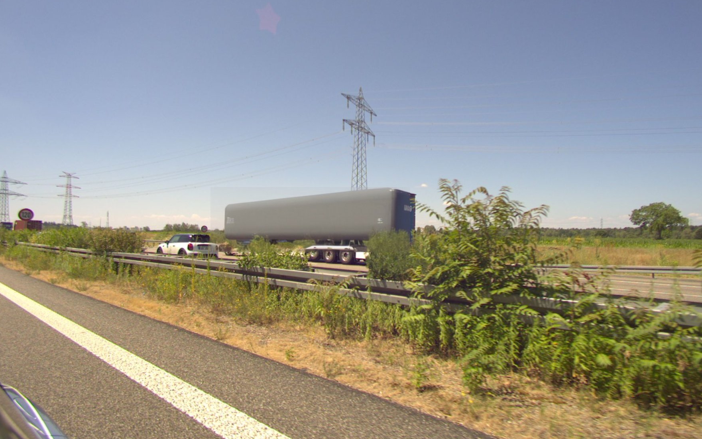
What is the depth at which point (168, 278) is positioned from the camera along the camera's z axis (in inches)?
443

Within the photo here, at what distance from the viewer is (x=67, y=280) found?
11.4m

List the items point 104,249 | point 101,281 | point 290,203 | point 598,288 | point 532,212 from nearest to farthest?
point 598,288
point 532,212
point 101,281
point 104,249
point 290,203

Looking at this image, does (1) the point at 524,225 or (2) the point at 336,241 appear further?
(2) the point at 336,241

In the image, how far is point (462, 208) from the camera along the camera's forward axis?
4972 mm

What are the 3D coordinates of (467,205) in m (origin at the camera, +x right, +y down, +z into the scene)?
(1.45, -0.17, 4.92)

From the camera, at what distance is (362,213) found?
2138 centimetres

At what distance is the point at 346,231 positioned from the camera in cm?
2209

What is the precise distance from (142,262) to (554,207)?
10.6 meters

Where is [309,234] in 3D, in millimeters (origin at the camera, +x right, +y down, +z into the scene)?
(-2460, 866, 24027)

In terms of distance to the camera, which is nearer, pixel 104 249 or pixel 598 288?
pixel 598 288

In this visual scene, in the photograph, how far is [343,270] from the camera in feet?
23.0

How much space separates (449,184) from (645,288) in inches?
91.1

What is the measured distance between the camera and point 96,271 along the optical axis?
1206cm

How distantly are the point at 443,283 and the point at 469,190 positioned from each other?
8.36m

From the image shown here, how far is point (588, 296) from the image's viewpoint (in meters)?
4.10

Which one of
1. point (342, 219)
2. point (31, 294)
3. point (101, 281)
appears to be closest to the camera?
point (31, 294)

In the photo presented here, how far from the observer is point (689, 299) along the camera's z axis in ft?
12.6

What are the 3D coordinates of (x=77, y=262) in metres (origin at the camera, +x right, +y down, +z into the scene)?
(-8.90, 1.37, 13.05)

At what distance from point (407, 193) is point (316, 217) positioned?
6.49 meters

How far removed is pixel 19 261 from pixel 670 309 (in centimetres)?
2090

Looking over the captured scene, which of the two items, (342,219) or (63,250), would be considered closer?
(63,250)

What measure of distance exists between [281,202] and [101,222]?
38.8 feet
